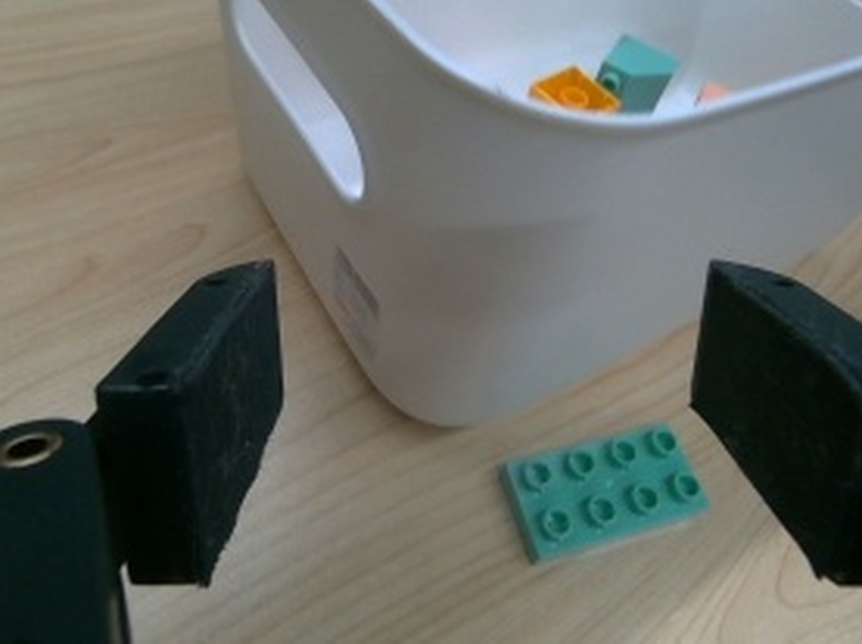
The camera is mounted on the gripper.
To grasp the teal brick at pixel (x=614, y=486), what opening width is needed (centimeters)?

3.0 cm.

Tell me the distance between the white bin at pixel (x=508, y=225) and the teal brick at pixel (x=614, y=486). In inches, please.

5.0 in.

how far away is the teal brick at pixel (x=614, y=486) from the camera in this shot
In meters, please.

0.222 m.

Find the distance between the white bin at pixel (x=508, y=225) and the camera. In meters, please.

0.135 m.

